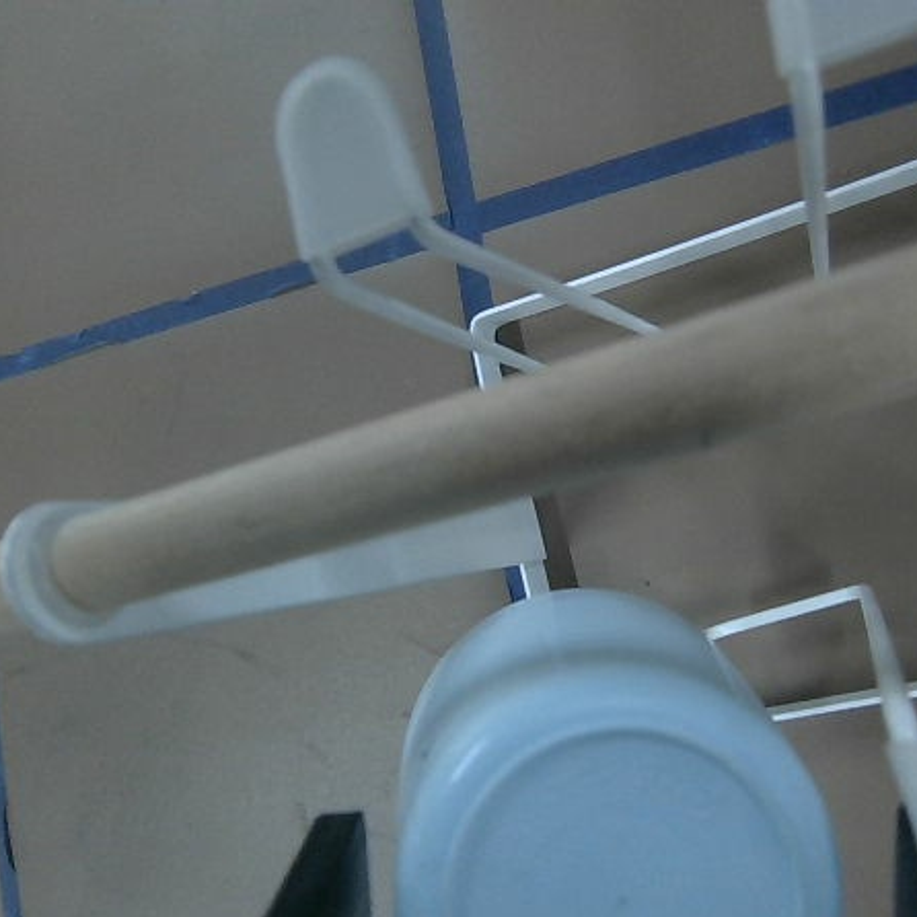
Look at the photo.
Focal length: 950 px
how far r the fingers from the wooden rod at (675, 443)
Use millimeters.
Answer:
90 mm
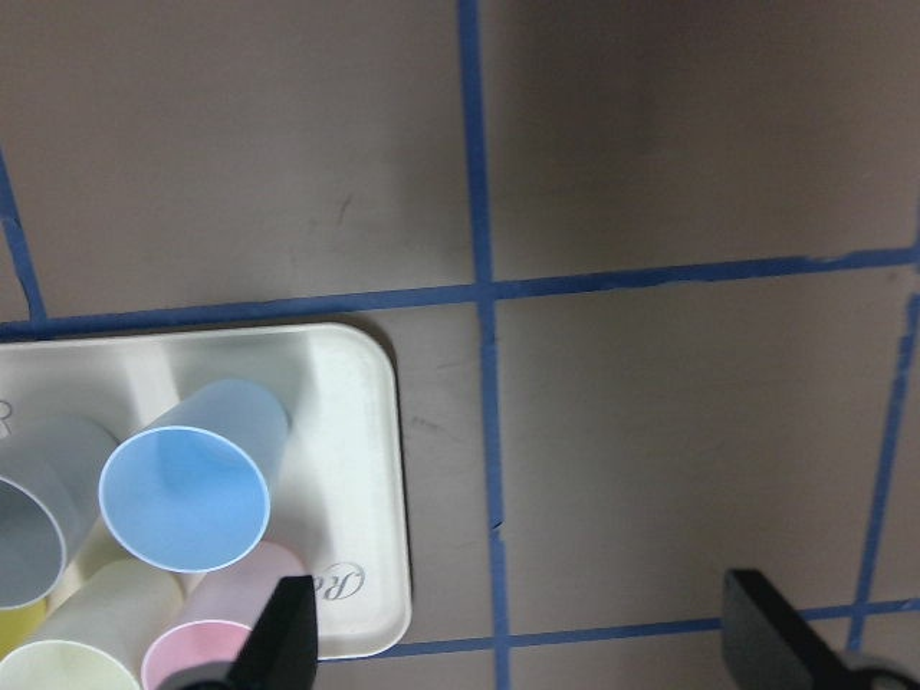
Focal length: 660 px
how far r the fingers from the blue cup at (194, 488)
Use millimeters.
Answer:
256 mm
